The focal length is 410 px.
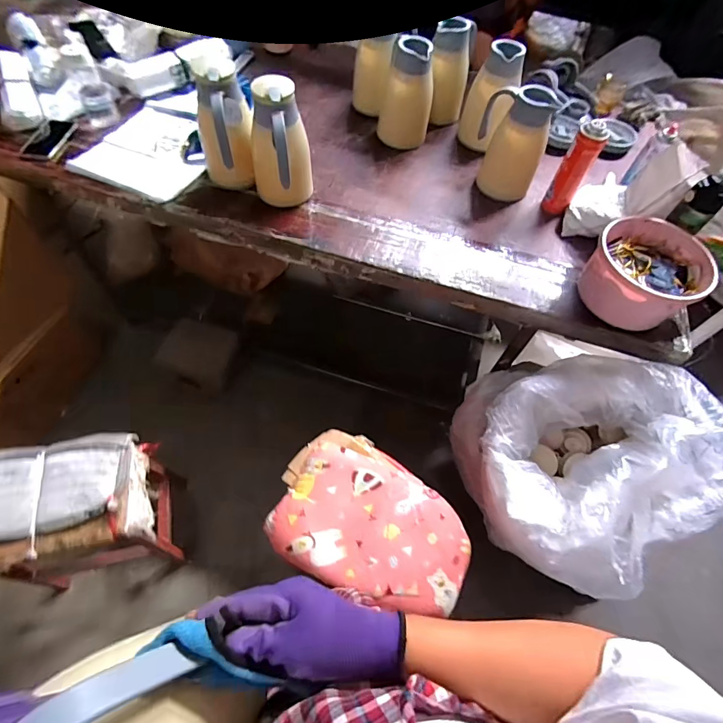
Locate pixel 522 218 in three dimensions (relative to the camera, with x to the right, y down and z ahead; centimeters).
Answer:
(43.3, -38.4, 109.3)

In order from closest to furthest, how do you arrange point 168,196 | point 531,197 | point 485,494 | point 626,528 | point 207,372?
point 626,528
point 485,494
point 168,196
point 531,197
point 207,372

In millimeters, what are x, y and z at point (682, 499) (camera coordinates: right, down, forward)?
(619, 266, 783)

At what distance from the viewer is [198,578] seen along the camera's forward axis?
1236mm

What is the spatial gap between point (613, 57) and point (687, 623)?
216.1 cm

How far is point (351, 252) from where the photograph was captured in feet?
3.148

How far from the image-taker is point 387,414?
5.225 feet

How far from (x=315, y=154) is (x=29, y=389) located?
3.750 ft

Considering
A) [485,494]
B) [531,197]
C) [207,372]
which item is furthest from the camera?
[207,372]

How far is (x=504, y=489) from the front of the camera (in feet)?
2.770

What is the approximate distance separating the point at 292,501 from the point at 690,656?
4.648ft

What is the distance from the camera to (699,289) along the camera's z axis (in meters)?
0.825

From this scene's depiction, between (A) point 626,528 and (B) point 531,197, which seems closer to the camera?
(A) point 626,528

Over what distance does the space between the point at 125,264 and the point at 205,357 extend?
0.683 meters

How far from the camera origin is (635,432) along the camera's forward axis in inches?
34.89

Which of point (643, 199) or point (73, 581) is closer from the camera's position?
point (643, 199)

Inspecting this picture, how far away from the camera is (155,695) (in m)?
0.308

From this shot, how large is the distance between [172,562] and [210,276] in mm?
1056

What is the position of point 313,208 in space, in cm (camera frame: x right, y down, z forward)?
(-12.2, -39.0, 103.8)

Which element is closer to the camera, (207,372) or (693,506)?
(693,506)

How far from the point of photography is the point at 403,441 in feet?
5.136

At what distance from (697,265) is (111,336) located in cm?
178.7

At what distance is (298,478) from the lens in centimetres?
88.8
